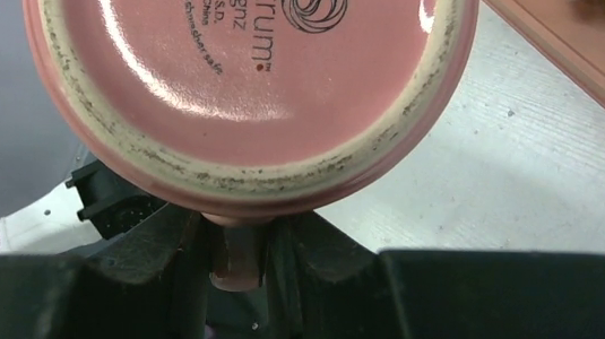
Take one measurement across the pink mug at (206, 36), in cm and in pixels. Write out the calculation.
Actual size ≈ 7.8 cm
Opposite edges: (28, 36), (472, 36)
Size in the image = 472 - 28 = 444 px
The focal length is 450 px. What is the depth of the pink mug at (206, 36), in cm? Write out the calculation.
Depth = focal length · actual size / size in the image = 450 · 7.8 / 444 = 7.9 cm
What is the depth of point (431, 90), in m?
0.079
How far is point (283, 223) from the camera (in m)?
0.097
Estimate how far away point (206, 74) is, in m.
0.078
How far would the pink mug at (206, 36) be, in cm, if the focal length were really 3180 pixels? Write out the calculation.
Depth = focal length · actual size / size in the image = 3180 · 7.8 / 444 = 55.9 cm
